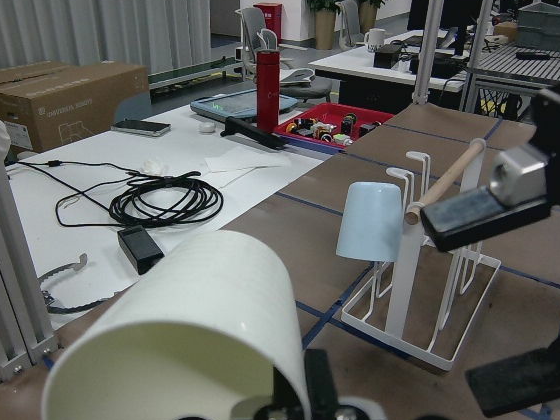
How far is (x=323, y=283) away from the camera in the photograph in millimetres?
625

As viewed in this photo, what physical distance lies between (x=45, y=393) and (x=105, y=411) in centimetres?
2.5

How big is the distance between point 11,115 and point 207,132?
1.907m

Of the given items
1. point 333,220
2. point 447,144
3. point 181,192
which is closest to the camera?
point 333,220

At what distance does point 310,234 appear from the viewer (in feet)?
2.395

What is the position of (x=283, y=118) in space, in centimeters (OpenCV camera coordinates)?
(1.0, -27.6, 140.0)

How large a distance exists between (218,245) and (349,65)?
213.0 centimetres

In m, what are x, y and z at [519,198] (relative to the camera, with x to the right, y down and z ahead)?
(0.105, -0.005, 0.206)

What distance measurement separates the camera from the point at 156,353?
0.169m

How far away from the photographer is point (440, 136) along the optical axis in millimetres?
1126

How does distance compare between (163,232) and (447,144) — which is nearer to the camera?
(163,232)

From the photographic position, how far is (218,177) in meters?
1.076

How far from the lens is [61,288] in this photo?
0.714 metres

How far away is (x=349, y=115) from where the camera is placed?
53.75 inches

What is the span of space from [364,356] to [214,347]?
374 mm

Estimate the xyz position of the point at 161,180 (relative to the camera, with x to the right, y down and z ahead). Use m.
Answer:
(-0.262, -0.065, 1.021)

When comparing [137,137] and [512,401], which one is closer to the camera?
[512,401]

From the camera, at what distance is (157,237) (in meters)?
0.849

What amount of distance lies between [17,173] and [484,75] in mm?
1610

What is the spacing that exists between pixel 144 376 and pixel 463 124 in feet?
3.913

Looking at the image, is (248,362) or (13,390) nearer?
(248,362)

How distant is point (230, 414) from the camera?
0.160m

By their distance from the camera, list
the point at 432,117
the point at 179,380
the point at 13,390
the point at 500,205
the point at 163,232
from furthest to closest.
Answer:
1. the point at 432,117
2. the point at 163,232
3. the point at 13,390
4. the point at 500,205
5. the point at 179,380
